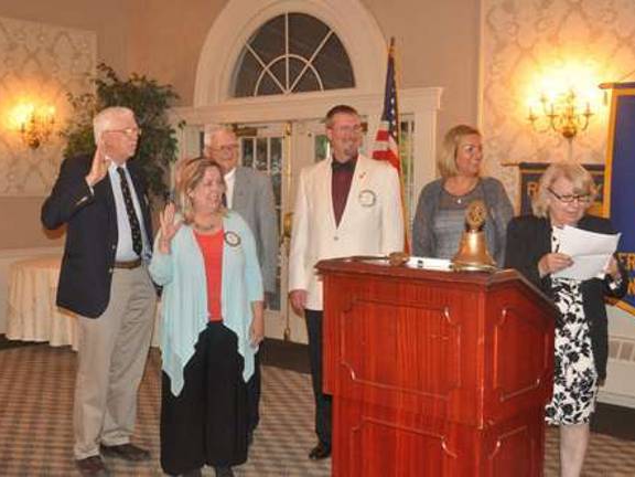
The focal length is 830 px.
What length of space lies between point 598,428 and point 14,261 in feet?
18.3

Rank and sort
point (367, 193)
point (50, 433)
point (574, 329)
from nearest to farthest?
point (574, 329) → point (367, 193) → point (50, 433)

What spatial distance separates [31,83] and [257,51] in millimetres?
2243

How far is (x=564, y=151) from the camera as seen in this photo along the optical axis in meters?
5.65

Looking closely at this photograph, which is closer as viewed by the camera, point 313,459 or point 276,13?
point 313,459

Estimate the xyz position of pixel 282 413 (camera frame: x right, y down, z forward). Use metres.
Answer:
(-0.21, 1.08, 5.10)

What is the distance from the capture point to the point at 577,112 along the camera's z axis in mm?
5594

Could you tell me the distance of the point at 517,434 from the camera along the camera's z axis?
2335 millimetres

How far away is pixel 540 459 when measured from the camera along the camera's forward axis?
2.51m

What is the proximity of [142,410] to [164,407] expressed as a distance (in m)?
1.78

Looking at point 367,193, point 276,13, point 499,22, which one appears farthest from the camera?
point 276,13

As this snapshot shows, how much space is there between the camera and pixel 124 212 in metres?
3.81

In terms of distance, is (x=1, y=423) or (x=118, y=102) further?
(x=118, y=102)

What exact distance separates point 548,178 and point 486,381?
3.92ft

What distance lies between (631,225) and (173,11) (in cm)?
533

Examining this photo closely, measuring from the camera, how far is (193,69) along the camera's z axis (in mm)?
8310

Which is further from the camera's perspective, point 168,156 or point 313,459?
point 168,156

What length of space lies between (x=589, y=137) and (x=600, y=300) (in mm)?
2730

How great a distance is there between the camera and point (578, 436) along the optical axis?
3.10 m

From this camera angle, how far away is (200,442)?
11.3 feet

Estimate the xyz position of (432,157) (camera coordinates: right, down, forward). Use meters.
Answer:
(0.88, -0.62, 6.37)

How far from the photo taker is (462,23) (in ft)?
20.5

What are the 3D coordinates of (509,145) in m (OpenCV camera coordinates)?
(1.37, -0.66, 5.92)
